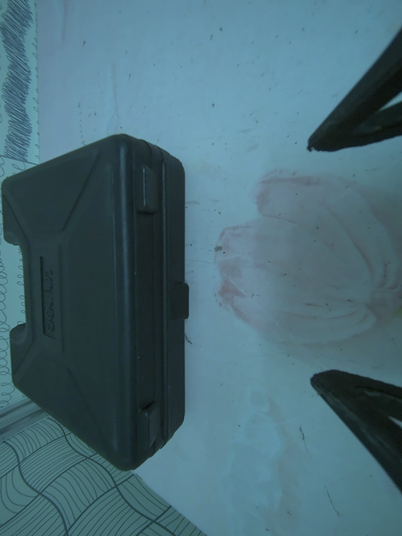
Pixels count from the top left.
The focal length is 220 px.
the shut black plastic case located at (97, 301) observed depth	15 centimetres.
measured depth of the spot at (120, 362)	15 centimetres.
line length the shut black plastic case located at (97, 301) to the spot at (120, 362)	4 centimetres.
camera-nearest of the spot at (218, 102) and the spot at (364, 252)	The spot at (364, 252).
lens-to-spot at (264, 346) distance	16 centimetres.
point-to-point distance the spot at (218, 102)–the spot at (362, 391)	19 centimetres.
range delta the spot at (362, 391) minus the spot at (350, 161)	-4 centimetres.
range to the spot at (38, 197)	19 centimetres.
